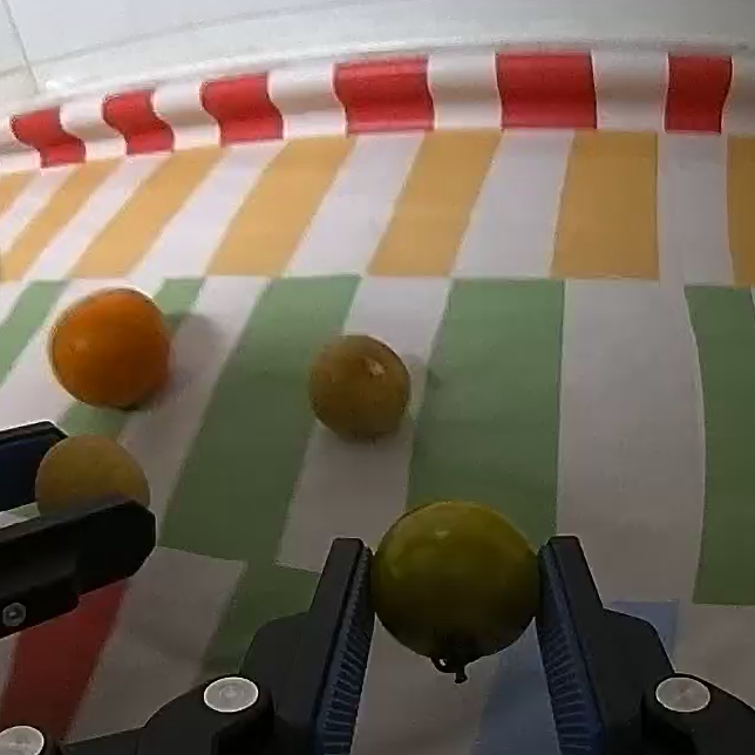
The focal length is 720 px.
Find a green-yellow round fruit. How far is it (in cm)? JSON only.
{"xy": [355, 385], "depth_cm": 19.0}
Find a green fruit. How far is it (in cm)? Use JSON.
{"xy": [453, 575], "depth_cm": 10.9}
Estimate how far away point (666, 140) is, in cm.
30.1
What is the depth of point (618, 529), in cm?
17.2
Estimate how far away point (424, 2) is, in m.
0.306
